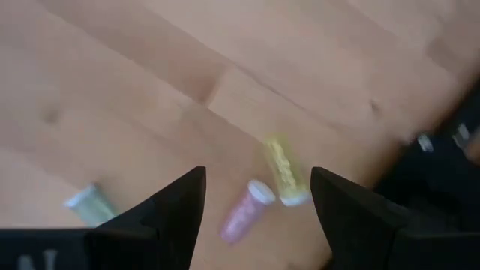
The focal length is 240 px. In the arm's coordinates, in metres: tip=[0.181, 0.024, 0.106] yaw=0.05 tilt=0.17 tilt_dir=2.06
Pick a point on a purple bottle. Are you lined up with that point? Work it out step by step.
Purple bottle: pixel (244, 214)
Going straight down, the gripper lands at: (260, 129)
Offset right in the image ≈ -0.014 m
Offset up in the image ≈ -0.086 m
Image right, in the arm's axes = (cos(yaw), sin(yaw)) = (cos(0.05), sin(0.05)) = (0.999, 0.050)
Image up, in the arm's axes = (-sin(yaw), cos(yaw)) = (-0.050, 0.999)
Move = offset right × image right + offset up × image up = -0.014 × (0.999, 0.050) + (-0.086) × (-0.050, 0.999) = (-0.010, -0.087) m
Target = tip + move = (0.181, 0.024) + (-0.010, -0.087) = (0.171, -0.063) m
Distance to move = √((-0.010)² + (-0.087)²) = 0.088 m
Lined up (within 0.02 m)? 0.088 ≥ 0.02, so no
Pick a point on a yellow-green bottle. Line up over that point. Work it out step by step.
Yellow-green bottle: pixel (284, 172)
Going straight down, the gripper lands at: (260, 129)
Offset right in the image ≈ 0.024 m
Offset up in the image ≈ -0.042 m
Image right, in the arm's axes = (cos(yaw), sin(yaw)) = (cos(0.05), sin(0.05)) = (0.999, 0.050)
Image up, in the arm's axes = (-sin(yaw), cos(yaw)) = (-0.050, 0.999)
Move = offset right × image right + offset up × image up = 0.024 × (0.999, 0.050) + (-0.042) × (-0.050, 0.999) = (0.026, -0.041) m
Target = tip + move = (0.181, 0.024) + (0.026, -0.041) = (0.207, -0.017) m
Distance to move = √(0.026² + (-0.041)²) = 0.049 m
Lined up before moving (within 0.02 m)? 0.049 ≥ 0.02, so no
